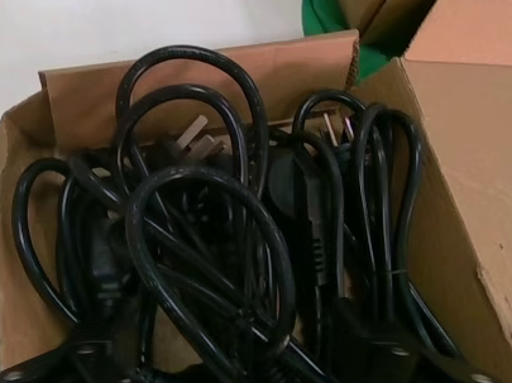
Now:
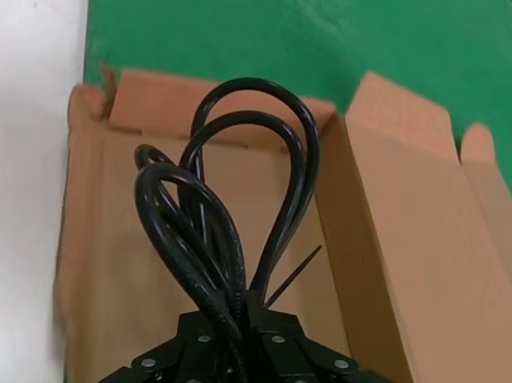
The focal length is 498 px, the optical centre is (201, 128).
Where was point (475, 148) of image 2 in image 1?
out of view
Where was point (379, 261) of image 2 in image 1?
out of view
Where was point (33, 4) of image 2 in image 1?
out of view
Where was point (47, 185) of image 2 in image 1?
out of view
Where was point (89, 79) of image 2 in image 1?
out of view
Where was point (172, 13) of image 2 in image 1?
out of view
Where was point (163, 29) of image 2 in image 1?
out of view
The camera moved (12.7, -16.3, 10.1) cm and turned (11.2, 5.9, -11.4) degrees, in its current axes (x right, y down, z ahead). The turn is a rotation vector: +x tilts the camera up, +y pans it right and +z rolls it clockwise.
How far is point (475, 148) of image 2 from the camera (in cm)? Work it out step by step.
In image 1: out of view, so can't triangulate
Estimated depth ≈ 49.3 cm
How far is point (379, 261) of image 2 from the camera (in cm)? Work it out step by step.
In image 1: out of view, so can't triangulate
Estimated depth ≈ 33.1 cm
